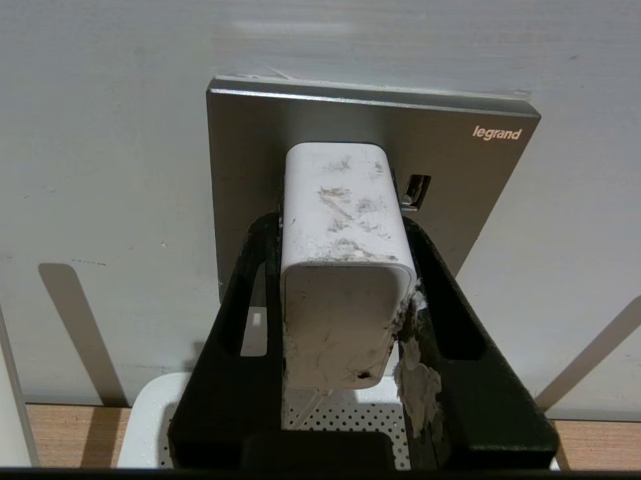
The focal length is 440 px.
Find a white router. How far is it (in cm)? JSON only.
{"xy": [150, 427], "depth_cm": 20.4}
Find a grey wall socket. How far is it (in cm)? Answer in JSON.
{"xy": [457, 167], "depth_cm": 12.5}
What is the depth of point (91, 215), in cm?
14.9
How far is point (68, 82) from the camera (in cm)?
11.6
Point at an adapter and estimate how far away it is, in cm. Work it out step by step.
Location: (346, 267)
Edge pixels: (280, 272), (414, 265)
Size in pixels = √((414 - 280)² + (272 - 265)²) = 134 px
Actual size ≈ 2.8 cm
Depth = focal length × actual size / size in pixels = 440 × 2.8 / 134 = 9.2 cm
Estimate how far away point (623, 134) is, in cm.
12.9
